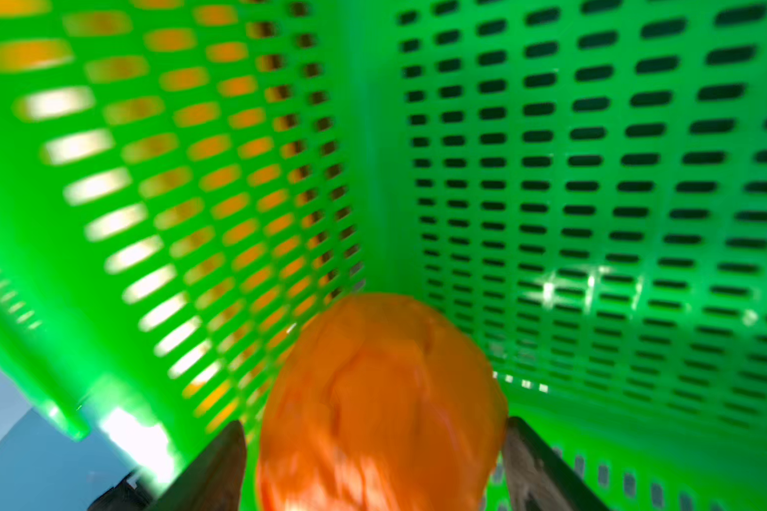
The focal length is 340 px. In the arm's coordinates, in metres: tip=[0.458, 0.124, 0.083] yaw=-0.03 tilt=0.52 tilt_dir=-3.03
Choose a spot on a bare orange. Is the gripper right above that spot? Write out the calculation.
Bare orange: pixel (379, 412)
Where the gripper would land: (368, 445)
Gap right in the picture ≈ 0.002 m
Gap up in the picture ≈ 0.010 m
Picture right, in the arm's axes = (cos(yaw), sin(yaw)) = (cos(-0.03), sin(-0.03)) = (1.000, -0.030)
Picture up, in the arm's axes = (-sin(yaw), cos(yaw)) = (0.030, 1.000)
Move = gap right × picture right + gap up × picture up = 0.002 × (1.000, -0.030) + 0.010 × (0.030, 1.000) = (0.002, 0.010) m
Target = tip + move = (0.458, 0.124) + (0.002, 0.010) = (0.460, 0.134) m
Distance to move = √(0.002² + 0.010²) = 0.010 m
Lined up (within 0.02 m)? 0.010 < 0.02, so yes
